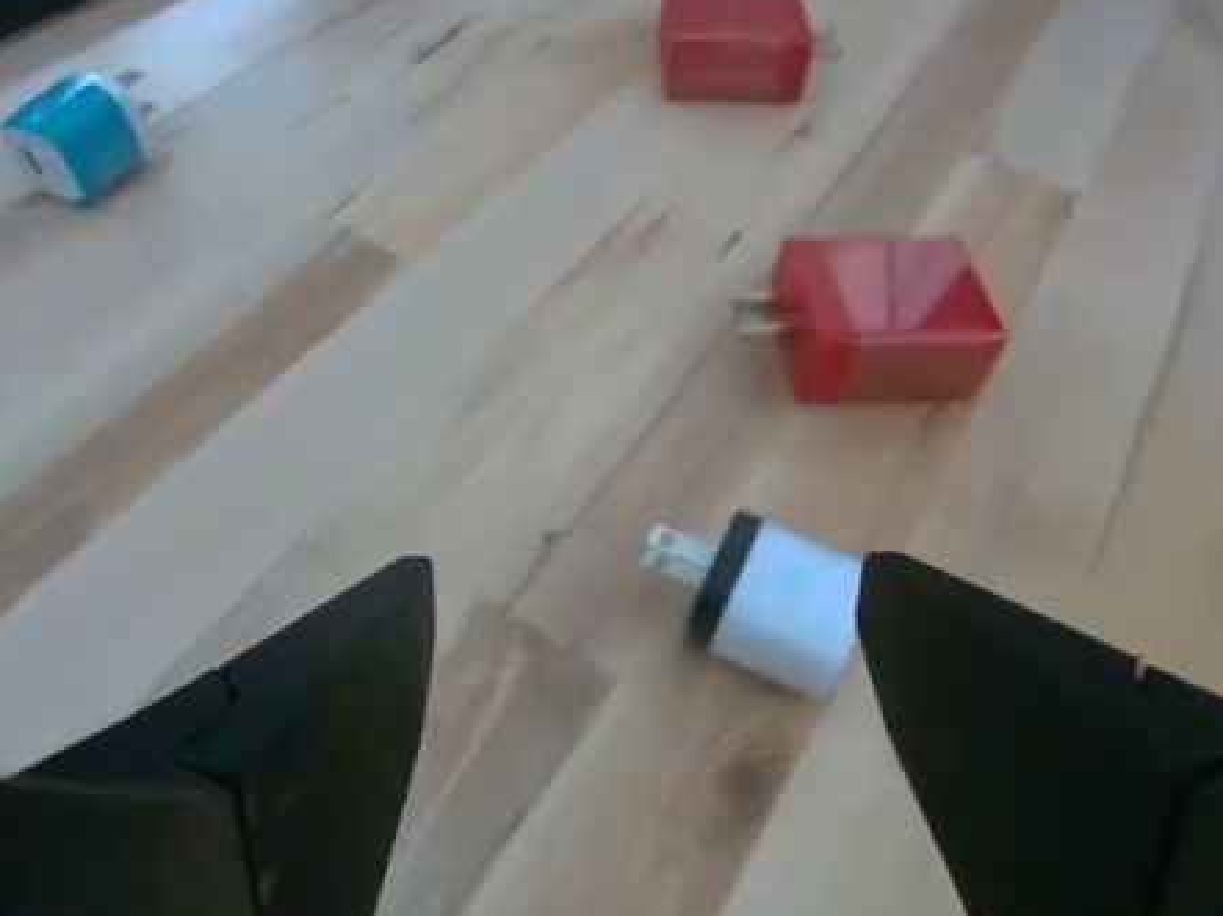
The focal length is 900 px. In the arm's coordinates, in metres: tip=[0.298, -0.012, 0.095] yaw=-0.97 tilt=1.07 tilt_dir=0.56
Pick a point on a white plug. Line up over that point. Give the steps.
White plug: at (773, 582)
Spot straight below the gripper: (592, 862)
Offset right in the picture ~ 0.038 m
Offset up in the picture ~ 0.050 m
Picture right, in the arm's axes = (cos(yaw), sin(yaw)) = (cos(-0.97), sin(-0.97)) = (0.565, -0.825)
Picture up, in the arm's axes = (-sin(yaw), cos(yaw)) = (0.825, 0.565)
Move = offset right * picture right + offset up * picture up = 0.038 * (0.565, -0.825) + 0.050 * (0.825, 0.565) = (0.063, -0.003) m
Goal = tip + move = (0.298, -0.012) + (0.063, -0.003) = (0.361, -0.015) m
Length of the move = sqrt(0.063**2 + (-0.003)**2) = 0.063 m
Lined up before moving (within 0.02 m)? 0.063 >= 0.02, so no
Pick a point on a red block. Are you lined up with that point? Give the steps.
Red block: at (734, 31)
Spot straight below the gripper: (592, 862)
Offset right in the picture ~ 0.054 m
Offset up in the picture ~ 0.291 m
Picture right, in the arm's axes = (cos(yaw), sin(yaw)) = (cos(-0.97), sin(-0.97)) = (0.565, -0.825)
Picture up, in the arm's axes = (-sin(yaw), cos(yaw)) = (0.825, 0.565)
Move = offset right * picture right + offset up * picture up = 0.054 * (0.565, -0.825) + 0.291 * (0.825, 0.565) = (0.271, 0.120) m
Goal = tip + move = (0.298, -0.012) + (0.271, 0.120) = (0.569, 0.108) m
Length of the move = sqrt(0.271**2 + 0.120**2) = 0.296 m
Lined up (within 0.02 m)? 0.296 >= 0.02, so no
